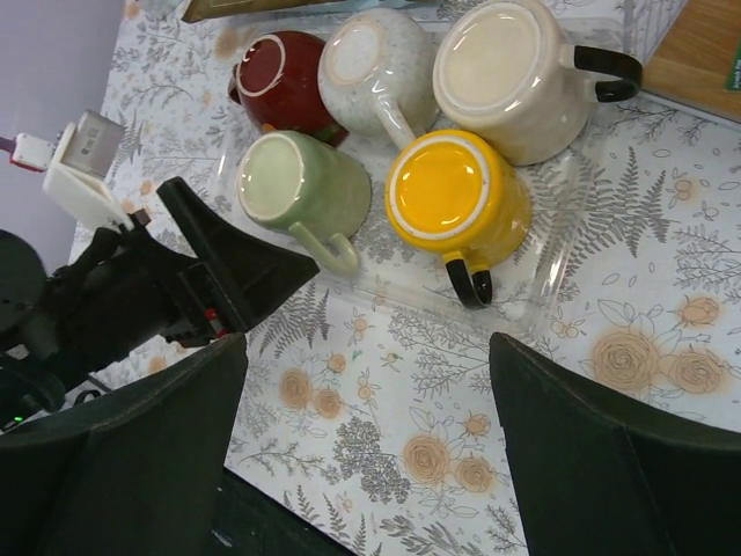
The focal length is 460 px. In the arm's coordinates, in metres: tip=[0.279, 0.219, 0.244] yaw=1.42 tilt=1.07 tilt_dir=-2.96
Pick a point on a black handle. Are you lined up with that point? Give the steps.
Black handle: pixel (462, 282)
Where the gripper would land if lowered vertically: (523, 337)
Error right in the image: about -0.025 m
Error up in the image: about 0.038 m
Image right, in the arm's axes = (cos(yaw), sin(yaw)) = (cos(1.42), sin(1.42)) = (0.150, 0.989)
Image up, in the arm's axes = (-sin(yaw), cos(yaw)) = (-0.989, 0.150)
Move = error right * image right + error up * image up = -0.025 * (0.150, 0.989) + 0.038 * (-0.989, 0.150) = (-0.041, -0.019) m
Target = tip + move = (0.279, 0.219) + (-0.041, -0.019) = (0.238, 0.200) m
Distance to move = sqrt((-0.041)^2 + (-0.019)^2) = 0.045 m
Lined up (within 0.02 m)? 0.045 >= 0.02, so no
